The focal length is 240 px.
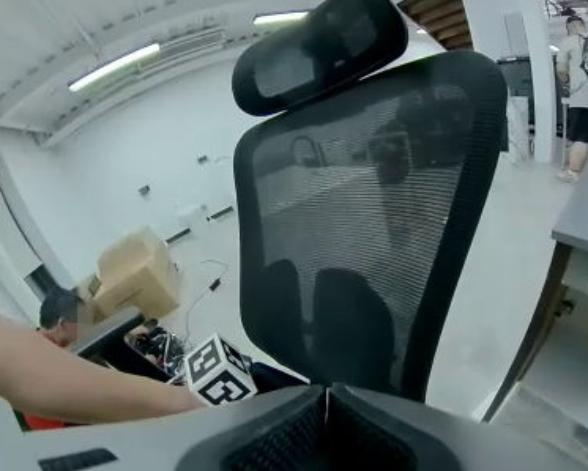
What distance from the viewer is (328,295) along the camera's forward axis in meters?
0.399

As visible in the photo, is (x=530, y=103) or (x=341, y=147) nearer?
(x=341, y=147)

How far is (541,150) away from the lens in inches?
77.46

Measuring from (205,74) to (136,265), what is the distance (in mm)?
3529

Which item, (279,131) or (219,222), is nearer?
(279,131)

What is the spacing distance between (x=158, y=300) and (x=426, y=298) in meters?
2.219

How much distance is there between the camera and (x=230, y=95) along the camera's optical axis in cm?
403.6

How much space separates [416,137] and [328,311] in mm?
304

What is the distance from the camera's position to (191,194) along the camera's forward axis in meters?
4.315

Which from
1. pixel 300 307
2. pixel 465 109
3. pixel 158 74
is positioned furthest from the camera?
pixel 158 74

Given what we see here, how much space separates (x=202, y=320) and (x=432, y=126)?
1.857 metres

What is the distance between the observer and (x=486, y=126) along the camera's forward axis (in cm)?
20.0

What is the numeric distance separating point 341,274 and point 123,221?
479.0 cm

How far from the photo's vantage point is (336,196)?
37.6cm

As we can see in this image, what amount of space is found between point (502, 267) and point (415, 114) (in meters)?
1.352

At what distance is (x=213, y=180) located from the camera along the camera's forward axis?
4.381 m

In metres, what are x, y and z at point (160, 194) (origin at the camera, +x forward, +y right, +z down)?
(4.114, -2.384, -0.763)

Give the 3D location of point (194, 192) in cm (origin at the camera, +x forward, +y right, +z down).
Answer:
(432.5, -180.9, -79.2)

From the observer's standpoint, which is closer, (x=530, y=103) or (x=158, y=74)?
(x=530, y=103)

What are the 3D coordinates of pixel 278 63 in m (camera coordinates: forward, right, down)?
(0.394, -0.036, -0.308)

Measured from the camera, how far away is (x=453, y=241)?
23.7 cm

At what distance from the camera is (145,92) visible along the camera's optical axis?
3.560 meters

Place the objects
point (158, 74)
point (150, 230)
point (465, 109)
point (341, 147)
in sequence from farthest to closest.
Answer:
point (158, 74)
point (150, 230)
point (341, 147)
point (465, 109)
